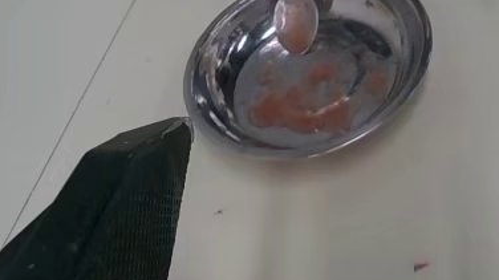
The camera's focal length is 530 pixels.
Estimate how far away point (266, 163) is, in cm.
28.2
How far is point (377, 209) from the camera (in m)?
0.249
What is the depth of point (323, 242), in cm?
24.6
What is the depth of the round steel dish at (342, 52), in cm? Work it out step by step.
Physical size ≈ 13.8 cm
Opposite edges: (187, 104), (429, 24)
Size in pixels = √((429 − 187)² + (104 − 24)²) = 255 px
Distance from the camera = focal length × physical size ÷ size in pixels = 530 × 13.8 ÷ 255 = 28.7 cm
